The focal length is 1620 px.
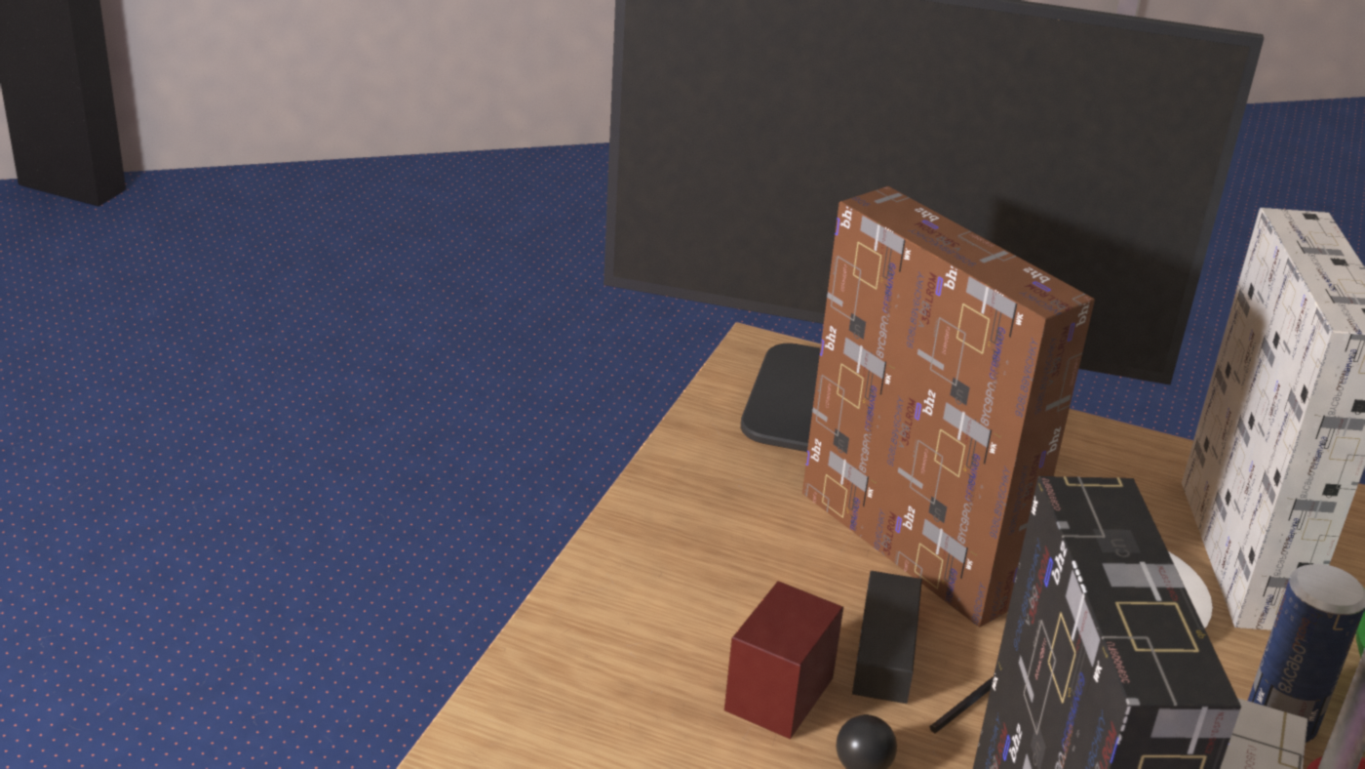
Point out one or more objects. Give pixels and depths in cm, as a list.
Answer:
- ball (866, 744): 111.7 cm
- monitor (931, 121): 136.1 cm

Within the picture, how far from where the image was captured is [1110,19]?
1.28 metres

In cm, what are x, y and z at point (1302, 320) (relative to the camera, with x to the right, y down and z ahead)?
(46.0, -4.7, 120.7)

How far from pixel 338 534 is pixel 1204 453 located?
1324 millimetres

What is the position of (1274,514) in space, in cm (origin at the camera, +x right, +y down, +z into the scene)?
(45.2, 9.9, 123.9)

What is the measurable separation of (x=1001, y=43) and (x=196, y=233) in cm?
208.2

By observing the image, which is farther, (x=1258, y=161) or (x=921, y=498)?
(x=1258, y=161)

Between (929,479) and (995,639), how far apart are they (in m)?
0.14

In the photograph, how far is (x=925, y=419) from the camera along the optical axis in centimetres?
125.8

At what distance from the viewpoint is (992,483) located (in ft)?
4.00

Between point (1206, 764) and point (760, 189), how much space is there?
739 millimetres

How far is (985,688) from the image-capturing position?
3.988 ft

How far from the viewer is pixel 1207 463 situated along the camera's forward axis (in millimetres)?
1397

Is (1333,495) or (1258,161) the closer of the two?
(1333,495)

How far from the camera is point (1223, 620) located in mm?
1309

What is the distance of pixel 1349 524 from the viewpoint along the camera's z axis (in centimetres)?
142.9

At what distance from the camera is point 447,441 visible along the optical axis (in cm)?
252.9

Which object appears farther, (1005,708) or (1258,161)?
(1258,161)
